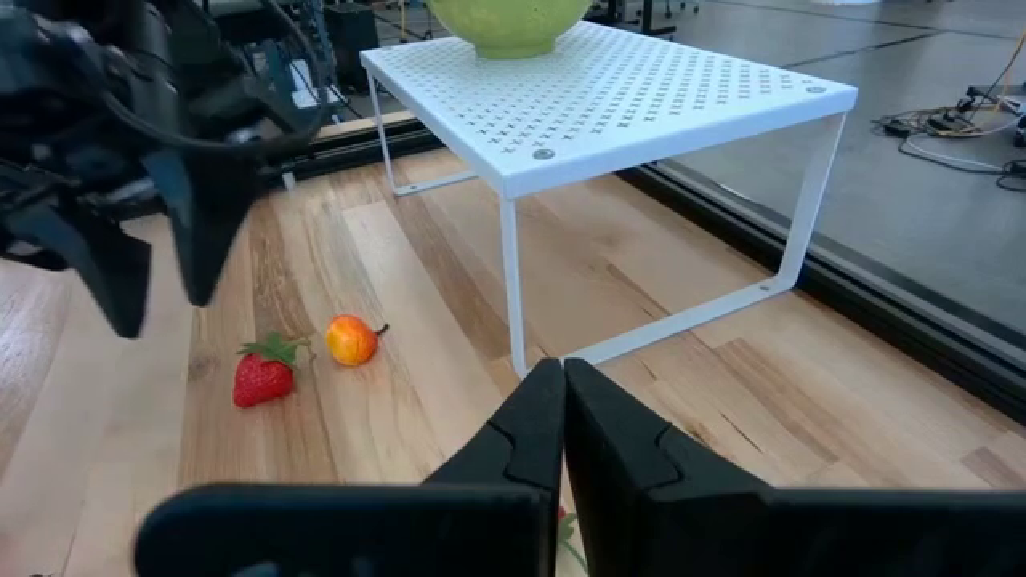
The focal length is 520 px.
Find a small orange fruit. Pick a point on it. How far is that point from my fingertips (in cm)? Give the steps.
Where the fingertips would meet: pixel (566, 377), depth ≈ 10.9 cm
Small orange fruit: pixel (350, 340), depth ≈ 32.5 cm
Forward = object depth - fingertip depth = 32.5 - 10.9 = 21.6 cm
Right of the fingertips ≈ -11.5 cm
Down from the fingertips ≈ 1.4 cm
Total distance = sqrt(forward^2 + right^2 + down^2) = sqrt(21.6^2 + (-11.5)^2 + 1.4^2) = 24.5 cm
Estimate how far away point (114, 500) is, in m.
0.264
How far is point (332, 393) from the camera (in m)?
0.316
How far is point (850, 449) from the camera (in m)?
0.262
